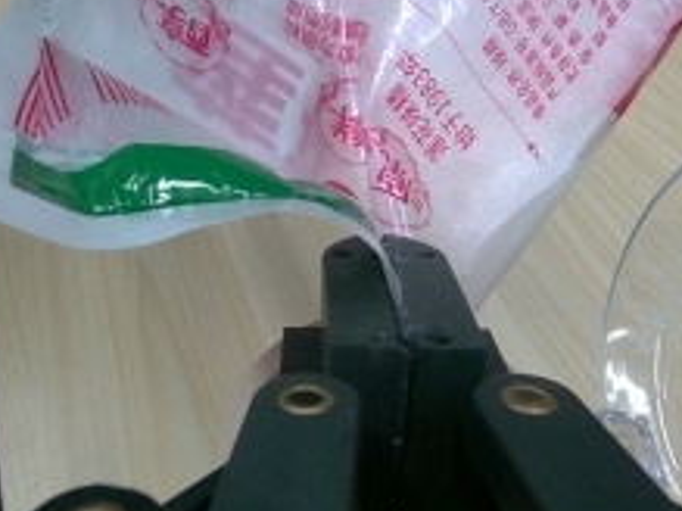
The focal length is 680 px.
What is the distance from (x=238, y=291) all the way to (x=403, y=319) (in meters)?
0.213

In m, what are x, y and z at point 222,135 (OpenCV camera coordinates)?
(-0.022, -0.022, 0.122)

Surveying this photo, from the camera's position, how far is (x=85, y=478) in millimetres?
239

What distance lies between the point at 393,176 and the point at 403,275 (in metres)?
0.020

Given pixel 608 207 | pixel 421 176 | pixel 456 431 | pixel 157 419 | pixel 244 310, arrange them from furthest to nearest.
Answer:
1. pixel 608 207
2. pixel 244 310
3. pixel 157 419
4. pixel 421 176
5. pixel 456 431

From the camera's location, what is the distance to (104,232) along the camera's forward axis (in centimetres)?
12.5

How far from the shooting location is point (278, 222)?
1.049ft

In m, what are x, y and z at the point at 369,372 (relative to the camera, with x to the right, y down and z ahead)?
(0.003, 0.014, 0.082)

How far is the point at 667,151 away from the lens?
0.362 m

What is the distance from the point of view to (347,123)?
0.106 meters

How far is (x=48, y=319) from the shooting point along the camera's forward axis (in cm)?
28.0

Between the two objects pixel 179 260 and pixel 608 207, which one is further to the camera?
pixel 608 207

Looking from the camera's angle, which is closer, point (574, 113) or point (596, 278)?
point (574, 113)

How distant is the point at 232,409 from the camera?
256 mm

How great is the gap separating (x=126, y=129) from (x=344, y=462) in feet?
0.288

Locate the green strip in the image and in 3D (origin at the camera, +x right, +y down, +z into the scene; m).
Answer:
[144,179], at (-0.034, -0.013, 0.115)

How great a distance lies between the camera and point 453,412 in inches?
3.24

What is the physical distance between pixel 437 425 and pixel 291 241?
23.4cm
